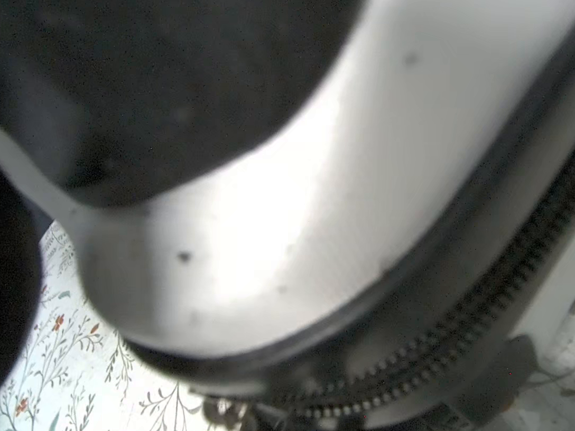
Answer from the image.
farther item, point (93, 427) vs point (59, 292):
point (59, 292)
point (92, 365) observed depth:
317 mm
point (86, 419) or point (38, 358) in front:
point (86, 419)
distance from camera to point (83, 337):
351 mm
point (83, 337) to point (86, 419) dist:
88 mm
